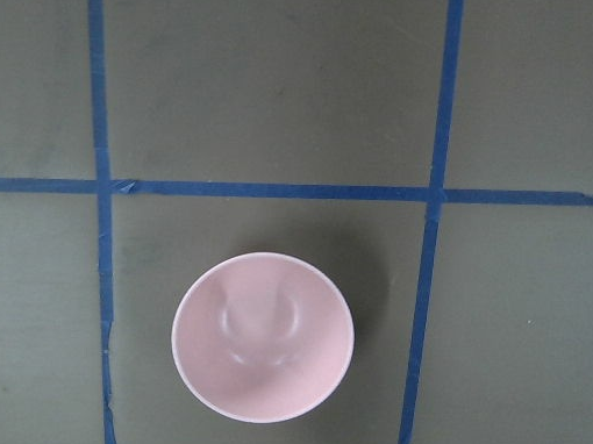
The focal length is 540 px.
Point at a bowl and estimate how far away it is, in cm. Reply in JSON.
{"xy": [264, 326], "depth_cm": 40.5}
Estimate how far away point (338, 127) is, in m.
0.37
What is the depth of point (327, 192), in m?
0.38
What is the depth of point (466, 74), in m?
0.36
